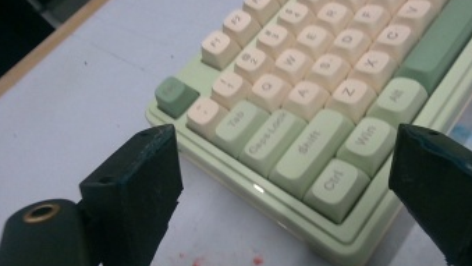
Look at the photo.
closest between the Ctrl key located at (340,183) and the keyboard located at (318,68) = the Ctrl key
